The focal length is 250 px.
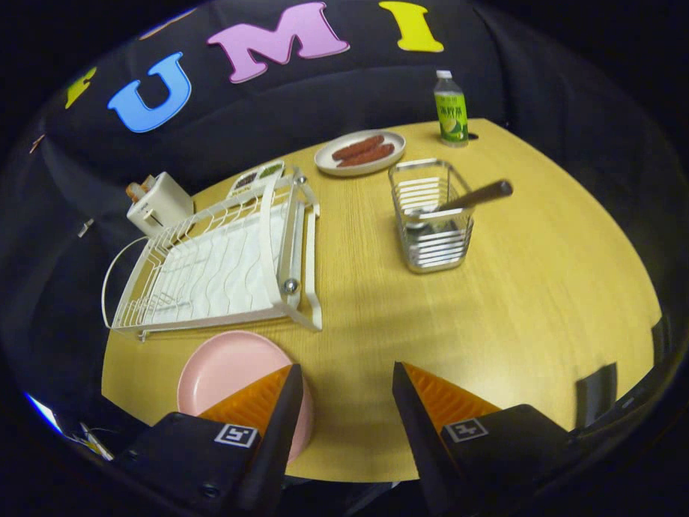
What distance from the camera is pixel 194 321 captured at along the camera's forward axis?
254mm

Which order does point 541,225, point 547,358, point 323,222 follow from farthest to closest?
point 323,222 > point 541,225 > point 547,358

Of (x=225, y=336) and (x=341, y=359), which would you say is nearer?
(x=341, y=359)

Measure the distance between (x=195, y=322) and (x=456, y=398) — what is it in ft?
0.958

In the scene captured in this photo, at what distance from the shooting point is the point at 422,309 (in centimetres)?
23.7

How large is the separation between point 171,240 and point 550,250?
726 mm

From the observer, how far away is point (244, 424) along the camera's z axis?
7.2 cm

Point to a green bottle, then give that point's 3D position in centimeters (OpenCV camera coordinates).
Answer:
[450,110], at (19.8, -32.8, 35.4)

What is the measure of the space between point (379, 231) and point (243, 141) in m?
0.585

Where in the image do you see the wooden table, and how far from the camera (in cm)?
[536,293], 20.3 cm

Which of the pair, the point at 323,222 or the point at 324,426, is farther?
the point at 323,222

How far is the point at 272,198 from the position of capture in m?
0.225

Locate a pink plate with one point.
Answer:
[225, 370]

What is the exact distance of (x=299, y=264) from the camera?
30.9cm

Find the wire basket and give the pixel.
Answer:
[434,215]

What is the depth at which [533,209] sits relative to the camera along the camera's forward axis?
0.278 m

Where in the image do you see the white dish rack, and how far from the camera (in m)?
[221,263], 0.385 m

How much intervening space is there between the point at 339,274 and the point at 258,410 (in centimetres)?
22.5

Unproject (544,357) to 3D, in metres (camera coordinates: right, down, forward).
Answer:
(0.192, 0.105, 0.158)

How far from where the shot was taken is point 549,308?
0.612ft

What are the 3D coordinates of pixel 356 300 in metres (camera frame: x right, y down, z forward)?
(0.013, 0.053, 0.269)

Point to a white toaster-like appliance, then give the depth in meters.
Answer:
(159, 203), 0.436 meters

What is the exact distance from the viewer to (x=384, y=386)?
0.641ft
